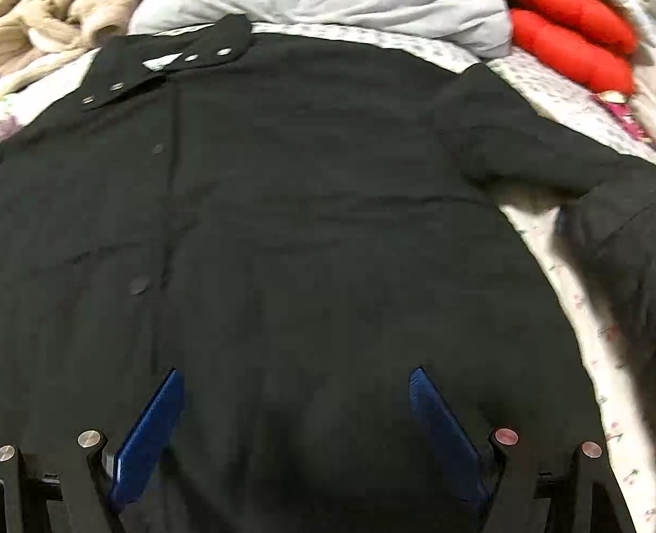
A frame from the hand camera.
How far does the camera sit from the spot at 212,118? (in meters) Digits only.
0.268

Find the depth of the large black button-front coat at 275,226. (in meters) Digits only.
0.216

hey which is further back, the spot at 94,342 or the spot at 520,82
spot at 520,82

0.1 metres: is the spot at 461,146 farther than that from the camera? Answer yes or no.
yes

